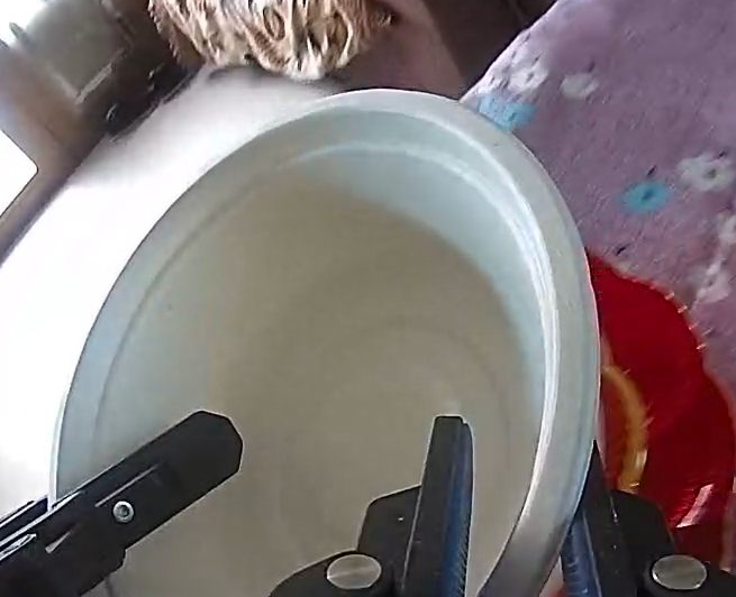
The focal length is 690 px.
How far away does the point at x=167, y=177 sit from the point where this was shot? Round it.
Roughly 227 cm from the viewpoint.
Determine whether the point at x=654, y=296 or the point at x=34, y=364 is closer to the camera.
I'd say the point at x=654, y=296.
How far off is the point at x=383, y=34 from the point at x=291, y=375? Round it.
Around 146 cm, point to point.
